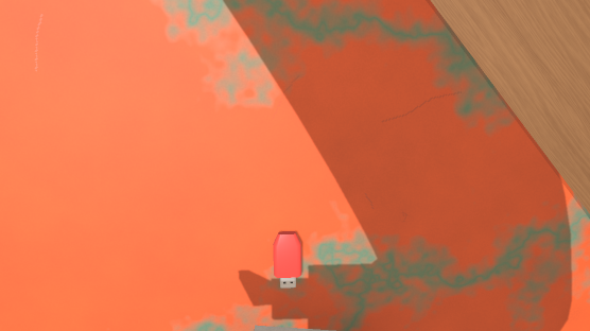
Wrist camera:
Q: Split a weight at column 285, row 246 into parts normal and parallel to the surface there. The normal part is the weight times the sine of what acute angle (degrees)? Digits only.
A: 85
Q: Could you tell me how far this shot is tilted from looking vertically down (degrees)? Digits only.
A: 18
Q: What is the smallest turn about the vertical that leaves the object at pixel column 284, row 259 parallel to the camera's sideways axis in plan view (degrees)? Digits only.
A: 89
